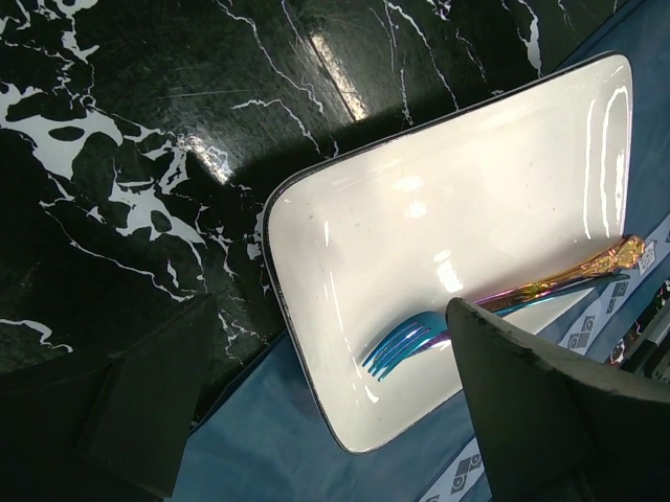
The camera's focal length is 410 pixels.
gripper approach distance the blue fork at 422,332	29 mm
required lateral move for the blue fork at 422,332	right
